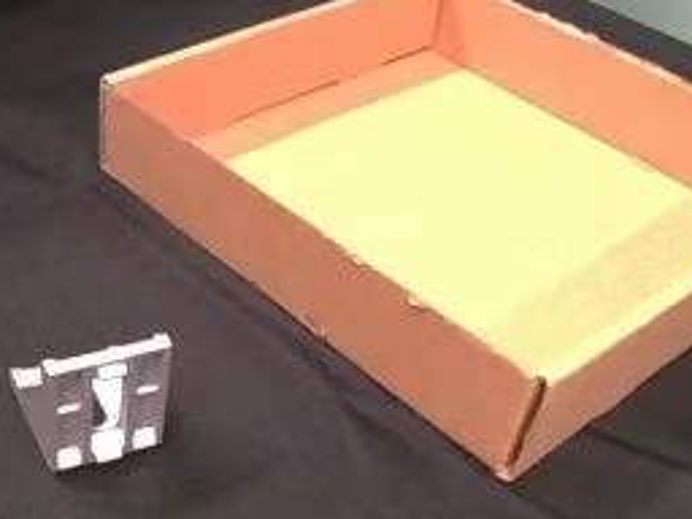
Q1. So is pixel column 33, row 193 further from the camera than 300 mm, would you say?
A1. yes

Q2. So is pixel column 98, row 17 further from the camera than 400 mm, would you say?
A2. yes

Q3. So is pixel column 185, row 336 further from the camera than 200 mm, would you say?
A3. yes

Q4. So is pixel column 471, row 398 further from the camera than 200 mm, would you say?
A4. yes

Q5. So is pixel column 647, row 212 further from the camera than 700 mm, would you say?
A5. no

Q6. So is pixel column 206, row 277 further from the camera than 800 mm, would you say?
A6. no

